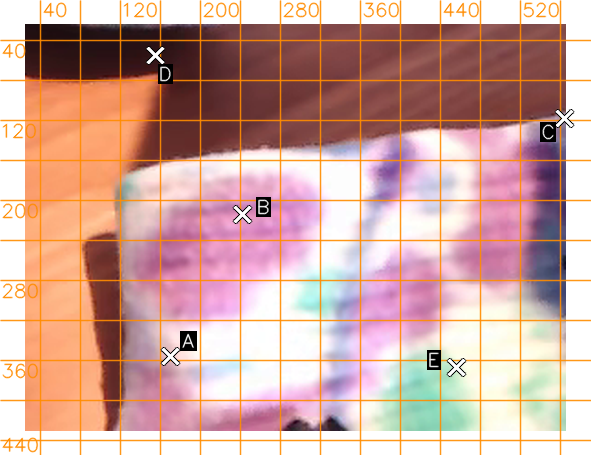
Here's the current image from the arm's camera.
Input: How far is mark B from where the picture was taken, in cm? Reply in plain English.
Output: The scene depth at mark B is 13.3 centimeters.
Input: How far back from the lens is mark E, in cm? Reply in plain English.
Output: The scene depth at mark E is 13.8 centimeters.
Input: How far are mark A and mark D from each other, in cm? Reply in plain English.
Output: The direct distance between mark A and mark D works out to 7.6 centimeters.
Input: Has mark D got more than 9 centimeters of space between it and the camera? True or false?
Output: true
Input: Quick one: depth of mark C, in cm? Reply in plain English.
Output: The camera sees mark C at a depth of 16.0 centimeters.
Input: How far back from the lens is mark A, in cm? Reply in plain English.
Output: Mark A has a depth from the camera of 12.6 centimeters.
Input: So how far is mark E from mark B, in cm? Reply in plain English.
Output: The direct distance between mark E and mark B works out to 4.4 centimeters.
